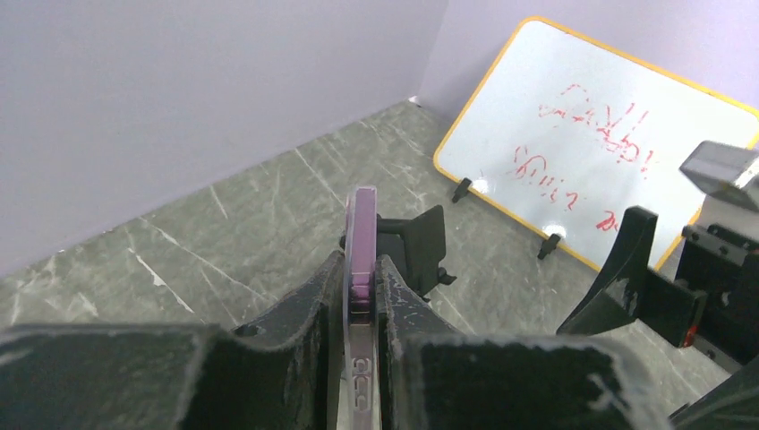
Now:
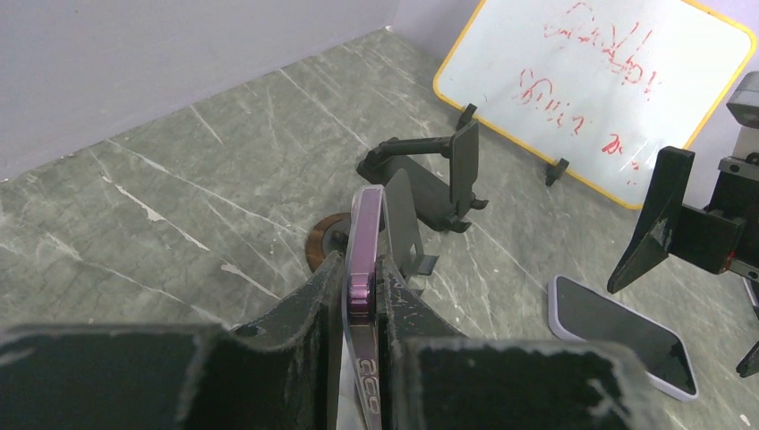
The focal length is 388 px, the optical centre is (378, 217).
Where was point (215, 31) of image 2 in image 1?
[231, 129]
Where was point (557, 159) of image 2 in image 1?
[548, 233]
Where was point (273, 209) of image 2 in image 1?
[254, 278]
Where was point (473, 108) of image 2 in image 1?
[467, 182]
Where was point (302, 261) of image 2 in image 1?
hidden
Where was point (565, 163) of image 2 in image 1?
[556, 238]
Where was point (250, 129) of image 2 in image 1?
[254, 205]
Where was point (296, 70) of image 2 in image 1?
[310, 148]
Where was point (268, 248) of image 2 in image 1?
[241, 313]
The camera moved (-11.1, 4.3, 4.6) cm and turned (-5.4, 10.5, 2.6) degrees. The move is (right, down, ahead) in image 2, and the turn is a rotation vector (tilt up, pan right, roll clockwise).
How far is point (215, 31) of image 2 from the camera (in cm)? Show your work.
Same point in image 1: (231, 129)
Lens distortion: small
Corrected for the turn = (231, 129) rotated by (5.4, -10.5, -2.6) degrees = (132, 88)
Parallax in x = 132 - 215 = -83 px
Pixels from centre = 132 - 378 = -246 px
Depth = (focal length × move right - pixels from centre × move ahead) / parallax = (388 × (-11.1) - (-246) × 4.6) / (-83) = (-4306.8 - (-1131.6)) / (-83) = -3175.2 / (-83) = 38.3 cm
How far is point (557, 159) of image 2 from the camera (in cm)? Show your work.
Same point in image 1: (548, 233)
Lens distortion: small
Corrected for the turn = (548, 233) rotated by (5.4, -10.5, -2.6) degrees = (469, 191)
Parallax in x = 469 - 557 = -88 px
Pixels from centre = 469 - 378 = 91 px
Depth = (focal length × move right - pixels from centre × move ahead) / parallax = (388 × (-11.1) - 91 × 4.6) / (-88) = (-4306.8 - 418.6) / (-88) = -4725.4 / (-88) = 53.7 cm
